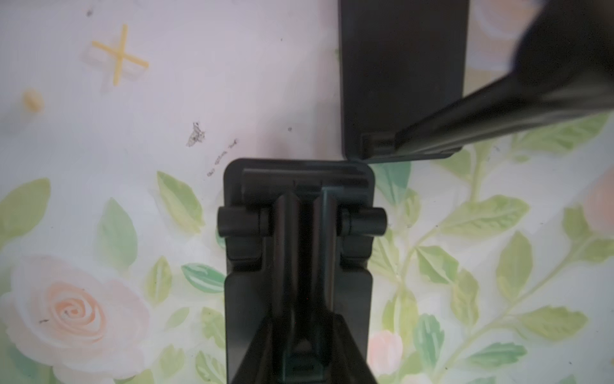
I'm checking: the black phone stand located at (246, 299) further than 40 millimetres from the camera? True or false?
True

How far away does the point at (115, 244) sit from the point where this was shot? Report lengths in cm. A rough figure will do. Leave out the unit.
15

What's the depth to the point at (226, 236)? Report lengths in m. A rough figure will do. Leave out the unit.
0.08

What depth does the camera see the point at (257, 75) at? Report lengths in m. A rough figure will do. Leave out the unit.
0.13

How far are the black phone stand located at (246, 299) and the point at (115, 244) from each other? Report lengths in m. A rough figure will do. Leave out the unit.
0.12

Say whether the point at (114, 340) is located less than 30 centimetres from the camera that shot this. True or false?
True

